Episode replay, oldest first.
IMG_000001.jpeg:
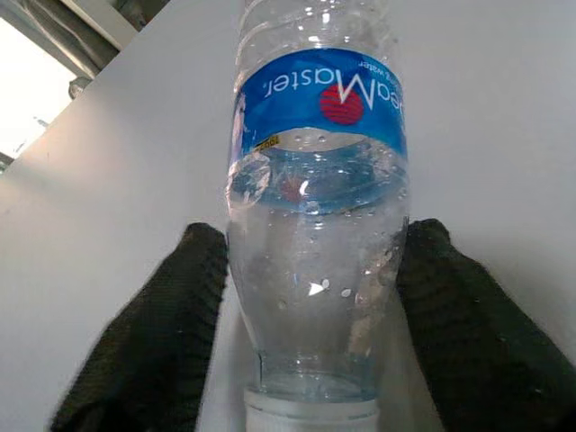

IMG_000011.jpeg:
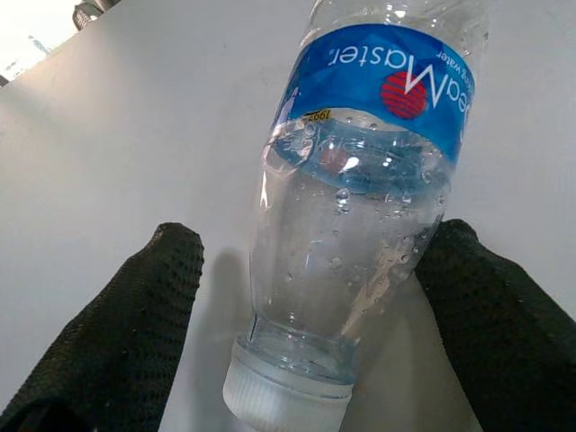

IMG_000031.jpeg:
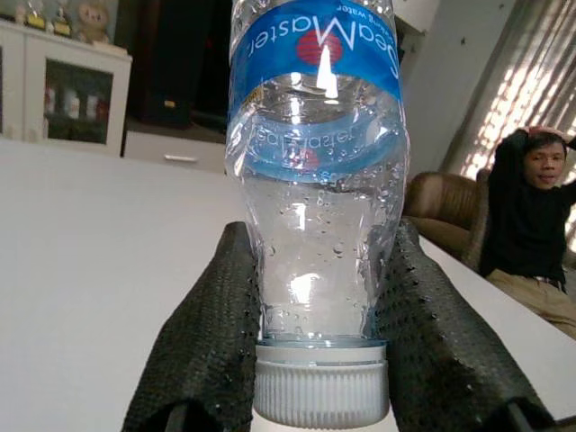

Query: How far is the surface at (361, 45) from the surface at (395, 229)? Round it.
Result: 0.05 m
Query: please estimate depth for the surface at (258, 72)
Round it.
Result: 0.09 m
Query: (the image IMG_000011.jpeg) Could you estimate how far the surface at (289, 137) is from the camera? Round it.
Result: 0.09 m
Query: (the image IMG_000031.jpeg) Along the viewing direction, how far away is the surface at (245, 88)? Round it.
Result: 0.10 m
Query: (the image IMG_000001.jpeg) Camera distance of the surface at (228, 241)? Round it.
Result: 0.10 m
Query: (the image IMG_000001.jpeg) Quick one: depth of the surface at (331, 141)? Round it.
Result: 0.10 m
